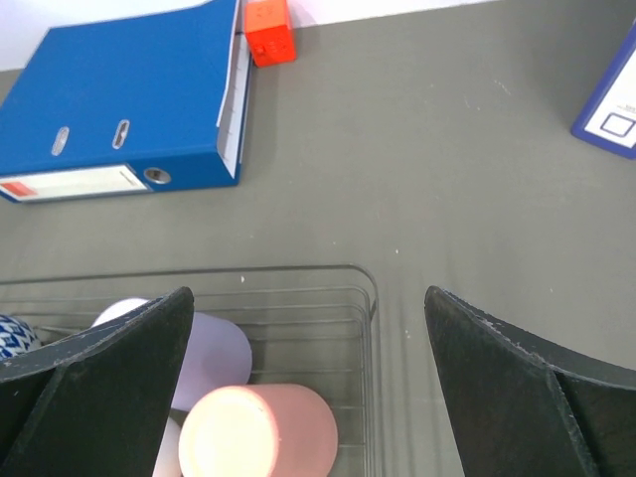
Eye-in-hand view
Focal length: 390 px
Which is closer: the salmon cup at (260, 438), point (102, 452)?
point (102, 452)
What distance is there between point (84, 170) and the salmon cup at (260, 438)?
38.7 centimetres
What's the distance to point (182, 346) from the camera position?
13.7 centimetres
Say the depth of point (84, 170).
45.0 centimetres
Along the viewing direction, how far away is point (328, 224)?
43.7 centimetres
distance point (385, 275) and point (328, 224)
8.7 centimetres
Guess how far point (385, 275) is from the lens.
40.1 centimetres
